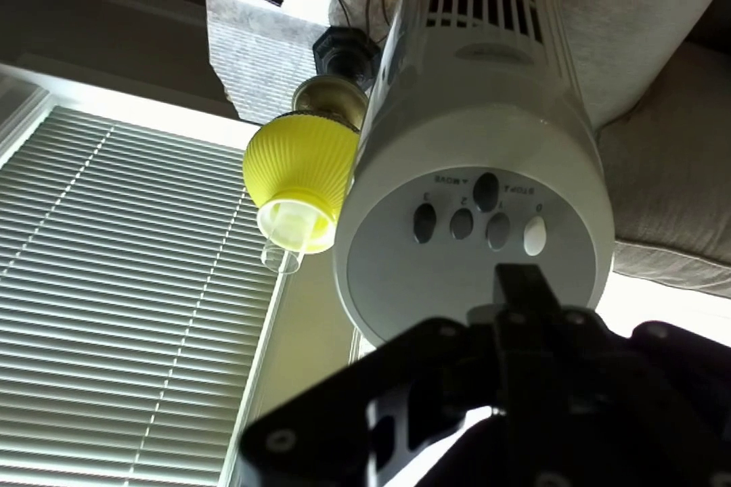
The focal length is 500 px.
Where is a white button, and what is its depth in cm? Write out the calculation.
Pixel: (535, 236)
Edge pixels: (535, 216), (535, 256)
Size in pixels = 256 − 216 = 40 px
Real size ≈ 1.9 cm
Depth = focal length × real size ÷ size in pixels = 500 × 1.9 ÷ 40 = 23.8 cm
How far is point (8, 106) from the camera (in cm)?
102.9
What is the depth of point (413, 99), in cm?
23.5
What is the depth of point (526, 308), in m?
0.135
